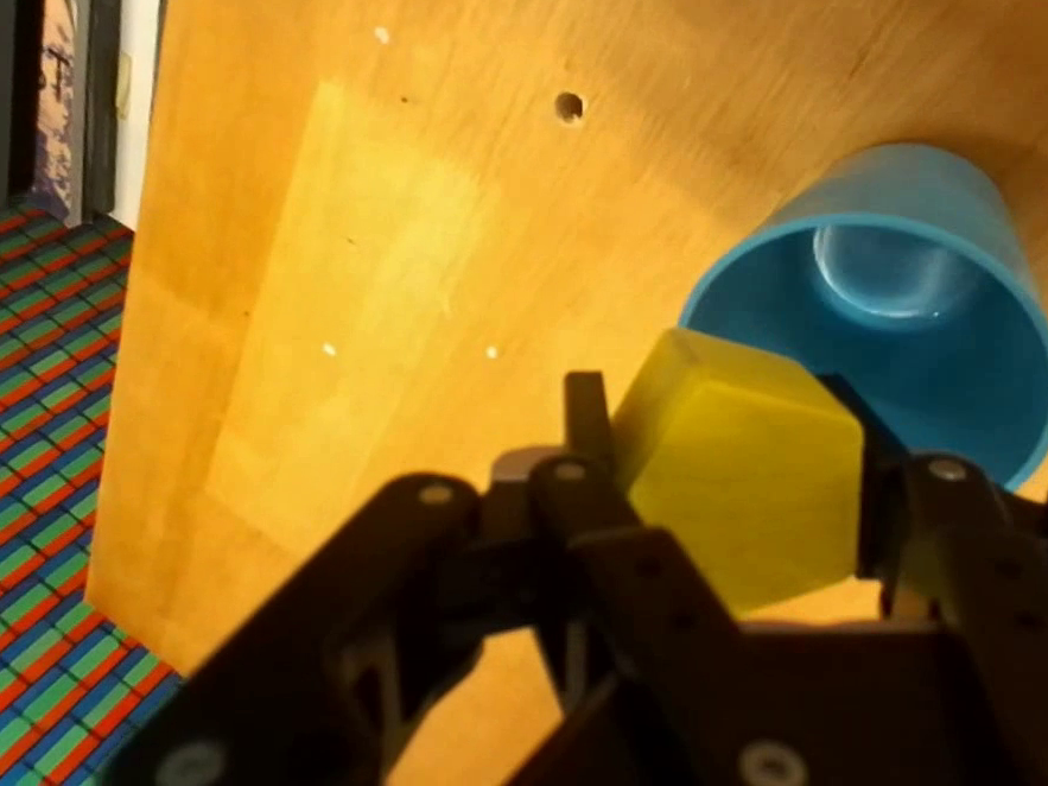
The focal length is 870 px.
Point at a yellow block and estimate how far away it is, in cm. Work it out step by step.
Pixel: (755, 495)
Edges: (646, 361), (851, 575)
Size in pixels = sqrt((851 - 646)**2 + (575 - 361)**2) = 296 px
True size ~ 4.7 cm
Depth = focal length * true size / size in pixels = 870 * 4.7 / 296 = 13.8 cm
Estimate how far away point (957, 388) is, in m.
0.213
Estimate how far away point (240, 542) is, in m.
0.499
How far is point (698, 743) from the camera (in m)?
0.070
